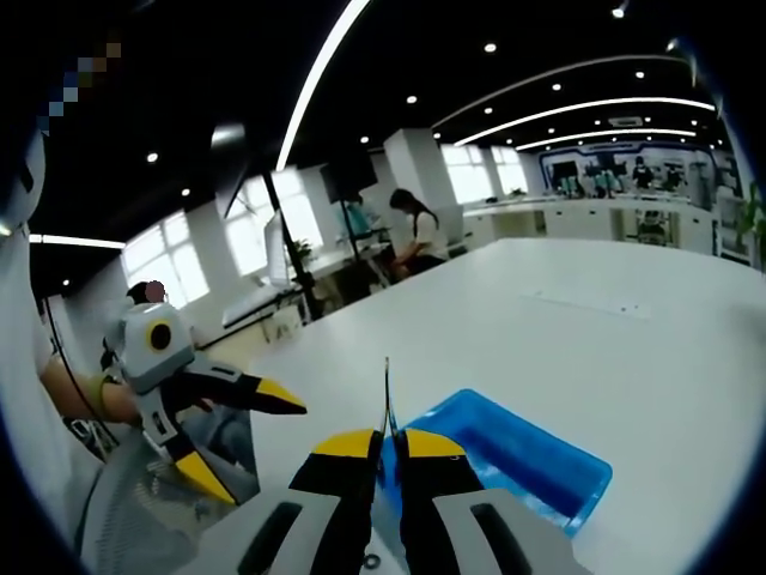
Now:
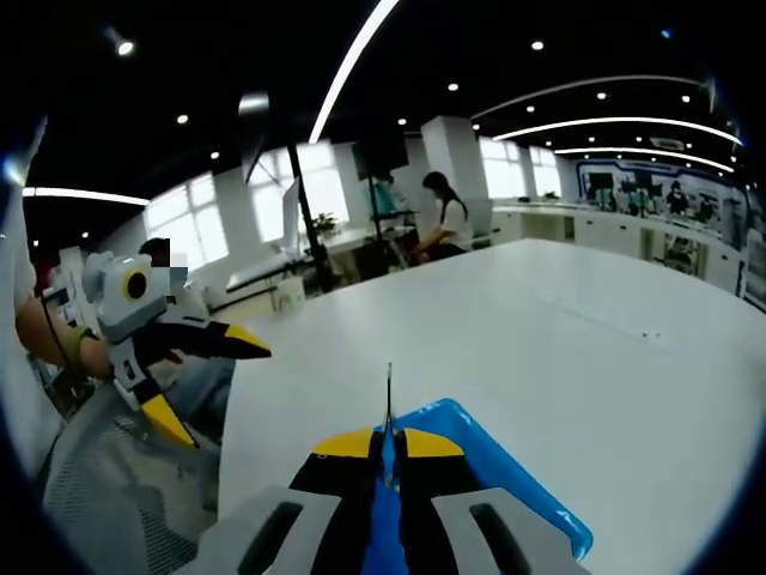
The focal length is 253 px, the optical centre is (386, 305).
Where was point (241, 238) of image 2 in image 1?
[220, 274]
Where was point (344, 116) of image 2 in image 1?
[308, 141]
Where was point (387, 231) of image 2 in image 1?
[363, 251]
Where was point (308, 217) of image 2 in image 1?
[290, 245]
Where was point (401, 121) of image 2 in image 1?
[364, 139]
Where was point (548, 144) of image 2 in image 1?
[509, 142]
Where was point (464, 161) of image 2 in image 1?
[429, 171]
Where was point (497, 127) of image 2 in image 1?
[457, 133]
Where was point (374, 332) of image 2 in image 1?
[376, 348]
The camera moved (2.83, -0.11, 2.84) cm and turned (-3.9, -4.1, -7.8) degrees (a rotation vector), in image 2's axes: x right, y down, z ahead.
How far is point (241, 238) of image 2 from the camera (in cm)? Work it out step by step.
Same point in image 1: (220, 274)
Lens distortion: too large to triangulate
Depth by eye ≈ 351.7 cm
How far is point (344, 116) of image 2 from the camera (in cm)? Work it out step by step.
Same point in image 1: (308, 141)
Lens distortion: too large to triangulate
Depth by eye ≈ 311.3 cm
